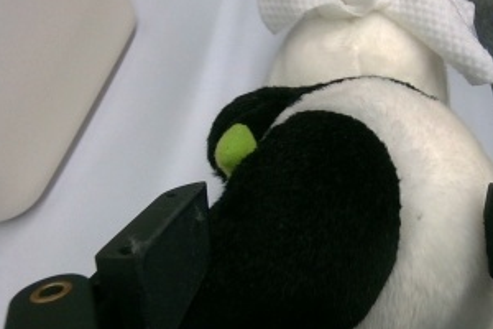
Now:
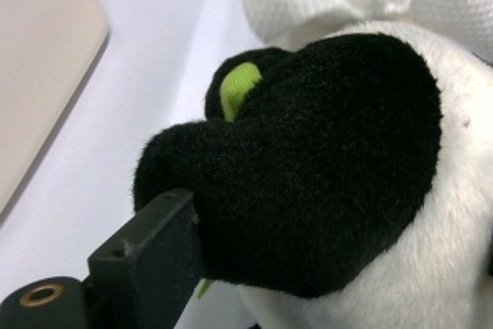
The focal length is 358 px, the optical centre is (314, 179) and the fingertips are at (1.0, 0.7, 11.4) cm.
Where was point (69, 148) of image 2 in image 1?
[103, 131]
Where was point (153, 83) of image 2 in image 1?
[177, 71]
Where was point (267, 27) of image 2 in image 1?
[274, 20]
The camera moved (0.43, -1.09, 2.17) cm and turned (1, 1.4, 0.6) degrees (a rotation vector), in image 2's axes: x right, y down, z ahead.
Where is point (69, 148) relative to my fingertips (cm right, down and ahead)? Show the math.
Match in image 1: (103, 131)
Lens distortion: small
With the camera's turn undone = (103, 131) rotated by (-1, -1.4, -0.6) degrees = (91, 139)
Parallax in x = 91 − 69 = 22 px
Pixels from centre = 91 − 314 = -223 px
Depth = (focal length × move right − pixels from centre × move ahead) ÷ parallax = (358 × 0.43 − (-223) × 2.17) ÷ 22 = (153.94 − (-483.91)) ÷ 22 = 637.85 ÷ 22 = 29.0 cm
Right of the camera ≈ -20.0 cm
Down from the camera ≈ -2.5 cm
Offset = (right, down, depth) − fingertips = (-20.0, -2.5, 29.0) − (1.0, 0.7, 11.4) = (-21.0, -3.2, 17.6) cm
Between the fingers? no
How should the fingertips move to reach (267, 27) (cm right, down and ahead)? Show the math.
Match in image 1: (274, 20)
Lens distortion: small
With the camera's turn undone = (274, 20) rotated by (-1, -1.4, -0.6) degrees = (264, 27)
Parallax in x = 264 − 267 = -3 px, too small to triangulate
Depth by eye ≈ 13.7 cm
Right of the camera = (x − centre x) × depth ÷ focal length = (267 − 314) × 13.7 ÷ 358 = -1.8 cm
Down from the camera = (y − centre y) × depth ÷ focal length = (27 − 179) × 13.7 ÷ 358 = -5.8 cm
Offset = (right, down, depth) − fingertips = (-1.8, -5.8, 13.7) − (1.0, 0.7, 11.4) = (-2.8, -6.5, 2.3) cm
Between the fingers? no
